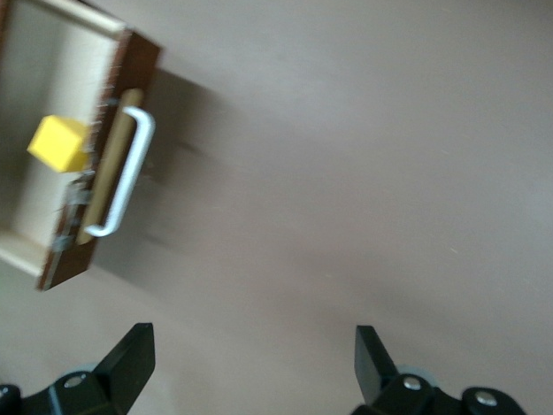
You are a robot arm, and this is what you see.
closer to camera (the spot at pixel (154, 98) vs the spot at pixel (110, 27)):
spot at pixel (110, 27)
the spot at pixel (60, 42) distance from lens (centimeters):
43
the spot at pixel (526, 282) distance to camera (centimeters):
48
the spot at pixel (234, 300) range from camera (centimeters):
57
